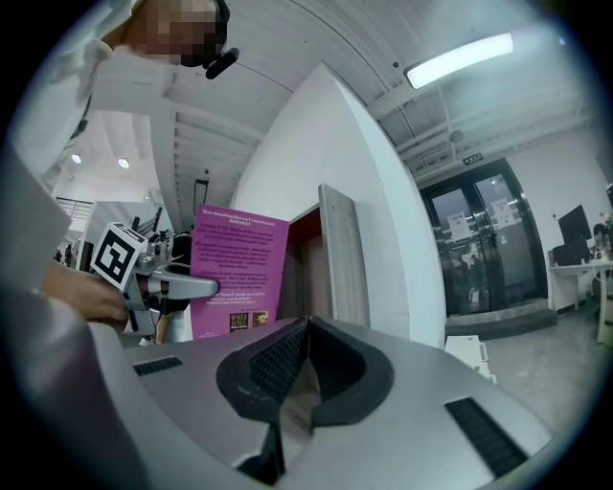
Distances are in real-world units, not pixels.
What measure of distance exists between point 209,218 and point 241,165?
2.214 m

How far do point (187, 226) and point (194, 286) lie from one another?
4.617 meters

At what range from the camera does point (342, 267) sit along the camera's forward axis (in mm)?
275

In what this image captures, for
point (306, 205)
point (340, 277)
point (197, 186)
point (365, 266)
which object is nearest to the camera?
point (340, 277)

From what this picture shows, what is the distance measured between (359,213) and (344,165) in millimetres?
191

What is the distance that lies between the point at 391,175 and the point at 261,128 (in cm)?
154.0

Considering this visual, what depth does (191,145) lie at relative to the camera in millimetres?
1386

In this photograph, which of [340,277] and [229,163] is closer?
[340,277]

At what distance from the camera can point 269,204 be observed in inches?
33.97

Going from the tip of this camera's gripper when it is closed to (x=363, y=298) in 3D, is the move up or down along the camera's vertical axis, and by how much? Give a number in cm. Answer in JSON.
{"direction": "down", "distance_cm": 6.6}

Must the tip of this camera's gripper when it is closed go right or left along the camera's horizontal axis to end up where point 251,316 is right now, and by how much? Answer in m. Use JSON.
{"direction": "left", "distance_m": 0.102}

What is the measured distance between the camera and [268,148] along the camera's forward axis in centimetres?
115.8

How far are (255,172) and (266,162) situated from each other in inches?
12.30

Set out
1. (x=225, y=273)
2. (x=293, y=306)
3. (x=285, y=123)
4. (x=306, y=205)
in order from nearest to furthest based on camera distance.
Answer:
(x=225, y=273) < (x=293, y=306) < (x=306, y=205) < (x=285, y=123)

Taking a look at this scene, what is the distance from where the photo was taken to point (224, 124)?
111.6cm

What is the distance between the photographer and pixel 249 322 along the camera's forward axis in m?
0.240

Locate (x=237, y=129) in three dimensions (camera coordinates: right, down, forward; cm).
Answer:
(-77.2, -123.4, 119.8)

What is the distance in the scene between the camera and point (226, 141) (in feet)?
4.824

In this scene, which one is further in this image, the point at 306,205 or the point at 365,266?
the point at 306,205

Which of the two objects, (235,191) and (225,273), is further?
(235,191)

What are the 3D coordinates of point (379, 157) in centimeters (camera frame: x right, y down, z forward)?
(23.7, -29.6, 41.4)

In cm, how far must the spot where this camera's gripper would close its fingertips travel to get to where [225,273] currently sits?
17.4

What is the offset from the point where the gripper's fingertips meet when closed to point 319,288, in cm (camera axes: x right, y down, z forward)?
(3.9, 8.8, 34.7)

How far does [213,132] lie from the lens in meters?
1.312

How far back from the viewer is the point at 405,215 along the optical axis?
1.361ft

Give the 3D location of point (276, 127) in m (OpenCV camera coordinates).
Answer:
(-0.315, -1.121, 1.133)

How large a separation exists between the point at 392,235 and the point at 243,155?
219.4 cm
